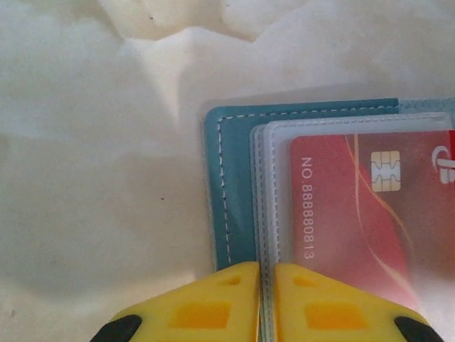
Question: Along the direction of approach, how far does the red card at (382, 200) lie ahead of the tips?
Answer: 1.3 centimeters

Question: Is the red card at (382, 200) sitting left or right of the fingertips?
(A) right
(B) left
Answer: (A)

